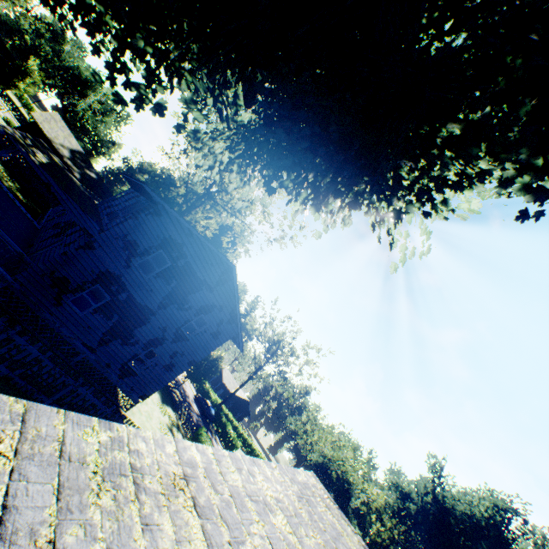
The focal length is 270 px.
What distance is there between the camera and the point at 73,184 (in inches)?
672

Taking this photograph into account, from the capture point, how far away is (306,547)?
381 centimetres

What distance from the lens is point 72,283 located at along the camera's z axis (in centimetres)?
1325

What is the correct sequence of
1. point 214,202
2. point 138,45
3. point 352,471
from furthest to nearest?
1. point 352,471
2. point 214,202
3. point 138,45

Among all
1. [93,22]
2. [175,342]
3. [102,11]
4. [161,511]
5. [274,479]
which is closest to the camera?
[161,511]

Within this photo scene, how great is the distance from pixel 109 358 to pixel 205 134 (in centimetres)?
1298

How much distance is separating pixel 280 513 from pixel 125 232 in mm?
13516

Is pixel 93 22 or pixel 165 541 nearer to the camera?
pixel 165 541

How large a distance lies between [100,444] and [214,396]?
50922mm

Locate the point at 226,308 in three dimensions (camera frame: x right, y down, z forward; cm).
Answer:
(-322, 229, 1856)

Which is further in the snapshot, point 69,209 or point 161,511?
point 69,209

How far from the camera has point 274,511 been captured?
3.98 metres

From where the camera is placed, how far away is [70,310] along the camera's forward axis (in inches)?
535

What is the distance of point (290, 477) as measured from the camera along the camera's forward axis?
17.3 ft

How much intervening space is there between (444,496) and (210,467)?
246 ft

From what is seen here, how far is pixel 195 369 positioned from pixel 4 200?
24.7m

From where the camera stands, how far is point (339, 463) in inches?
2798

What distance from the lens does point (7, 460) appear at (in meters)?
2.09

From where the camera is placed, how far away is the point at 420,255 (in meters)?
12.5

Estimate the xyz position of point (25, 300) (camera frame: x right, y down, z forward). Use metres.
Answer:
(-11.40, 1.20, 12.55)

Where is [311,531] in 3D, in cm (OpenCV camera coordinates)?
(58, 397, 425)

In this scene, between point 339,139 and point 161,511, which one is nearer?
point 161,511

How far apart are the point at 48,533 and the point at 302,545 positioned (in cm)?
333
